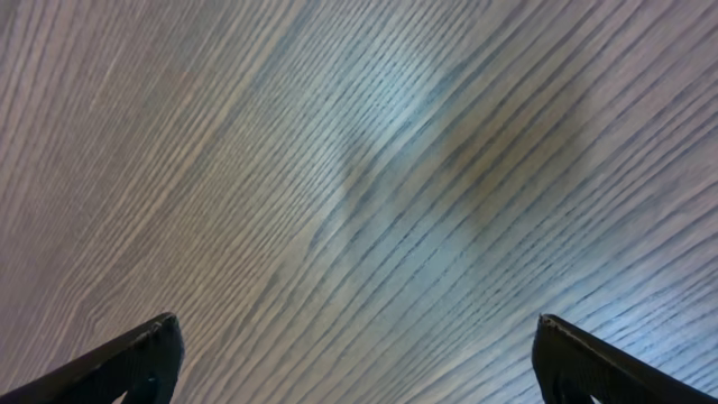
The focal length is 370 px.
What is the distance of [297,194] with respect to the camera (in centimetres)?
22.6

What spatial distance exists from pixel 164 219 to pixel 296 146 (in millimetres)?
114

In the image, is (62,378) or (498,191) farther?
(498,191)

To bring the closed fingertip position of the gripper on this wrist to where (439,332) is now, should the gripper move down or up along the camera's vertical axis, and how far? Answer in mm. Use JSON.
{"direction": "down", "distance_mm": 47}

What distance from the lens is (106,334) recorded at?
0.292m

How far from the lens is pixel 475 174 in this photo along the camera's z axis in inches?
7.84

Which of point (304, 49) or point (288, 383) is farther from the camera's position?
point (288, 383)

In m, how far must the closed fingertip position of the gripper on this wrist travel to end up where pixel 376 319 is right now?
0.144

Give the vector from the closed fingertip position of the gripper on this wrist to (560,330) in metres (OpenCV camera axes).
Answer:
(0.047, -0.005, -0.012)

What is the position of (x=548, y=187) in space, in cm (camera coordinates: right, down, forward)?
(10.2, -0.7, 19.2)

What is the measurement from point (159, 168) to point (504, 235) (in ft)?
0.735

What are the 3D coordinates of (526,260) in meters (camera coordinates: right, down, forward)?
(0.095, 0.034, 0.202)

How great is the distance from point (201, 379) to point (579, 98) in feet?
1.030

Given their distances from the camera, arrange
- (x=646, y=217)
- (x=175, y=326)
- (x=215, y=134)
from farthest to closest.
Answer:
(x=215, y=134), (x=646, y=217), (x=175, y=326)

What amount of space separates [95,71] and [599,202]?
1.044 feet

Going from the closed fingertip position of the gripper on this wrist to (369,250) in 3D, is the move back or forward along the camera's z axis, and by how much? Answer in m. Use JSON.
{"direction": "forward", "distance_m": 0.128}

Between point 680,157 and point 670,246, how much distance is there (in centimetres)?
4.5

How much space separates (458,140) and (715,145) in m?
0.117

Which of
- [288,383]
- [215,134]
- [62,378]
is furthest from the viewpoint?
[288,383]

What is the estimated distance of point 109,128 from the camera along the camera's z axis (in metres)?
0.249

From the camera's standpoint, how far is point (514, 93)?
186 millimetres

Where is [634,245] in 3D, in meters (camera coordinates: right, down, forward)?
(0.145, 0.023, 0.187)

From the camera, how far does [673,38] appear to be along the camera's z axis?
166 millimetres

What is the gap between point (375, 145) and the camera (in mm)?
208

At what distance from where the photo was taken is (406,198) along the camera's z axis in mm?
211

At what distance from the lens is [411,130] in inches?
7.95

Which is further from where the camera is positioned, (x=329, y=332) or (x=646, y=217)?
(x=329, y=332)
